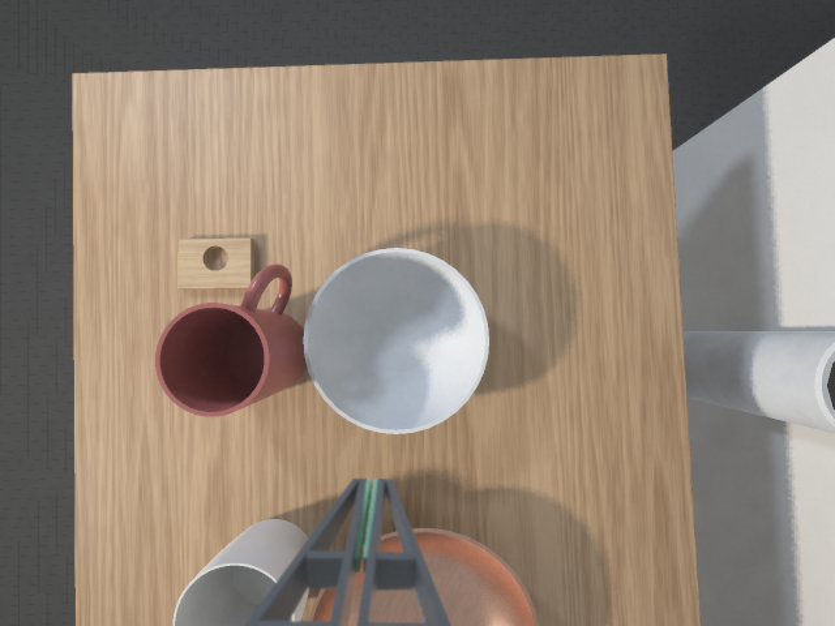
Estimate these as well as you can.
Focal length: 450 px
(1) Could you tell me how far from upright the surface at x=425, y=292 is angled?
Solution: 47 degrees
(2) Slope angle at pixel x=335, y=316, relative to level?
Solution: 53 degrees
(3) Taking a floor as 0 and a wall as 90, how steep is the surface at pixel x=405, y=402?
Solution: 50 degrees
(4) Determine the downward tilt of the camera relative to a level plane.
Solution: 88 degrees
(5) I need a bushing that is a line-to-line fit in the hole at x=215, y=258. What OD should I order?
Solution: 2cm
